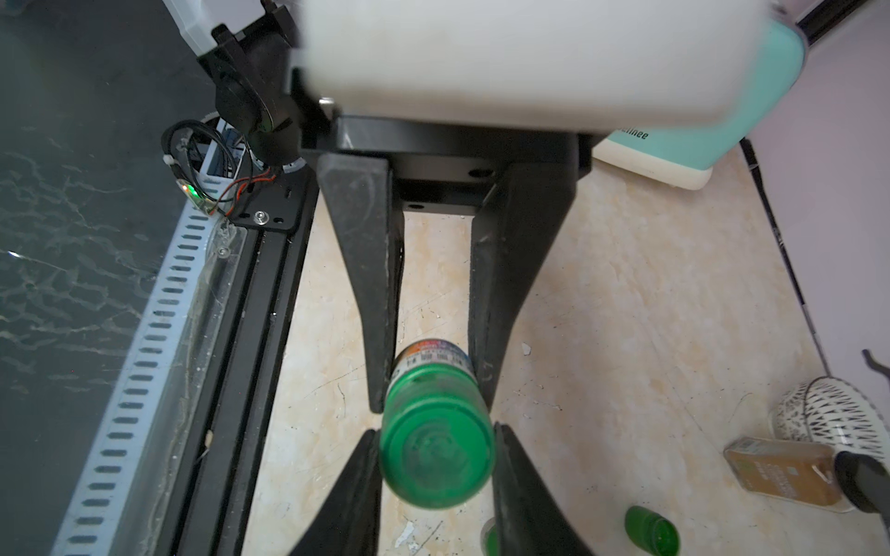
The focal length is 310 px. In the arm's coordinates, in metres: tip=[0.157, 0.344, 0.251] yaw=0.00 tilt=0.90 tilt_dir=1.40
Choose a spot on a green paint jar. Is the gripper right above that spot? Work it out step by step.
Green paint jar: at (437, 433)
Going straight down, the gripper lands at: (435, 445)
Offset right in the picture ≈ -0.003 m
Offset up in the picture ≈ 0.004 m
Picture right, in the arm's axes = (cos(yaw), sin(yaw)) = (cos(0.00), sin(0.00)) = (1.000, 0.000)
Picture up, in the arm's axes = (-sin(yaw), cos(yaw)) = (0.000, 1.000)
Move = offset right × picture right + offset up × picture up = -0.003 × (1.000, 0.000) + 0.004 × (0.000, 1.000) = (-0.003, 0.004) m
Target = tip + move = (0.157, 0.344) + (-0.003, 0.004) = (0.154, 0.348) m
Distance to move = √((-0.003)² + 0.004²) = 0.005 m
Lined up (within 0.02 m)? 0.005 < 0.02, so yes
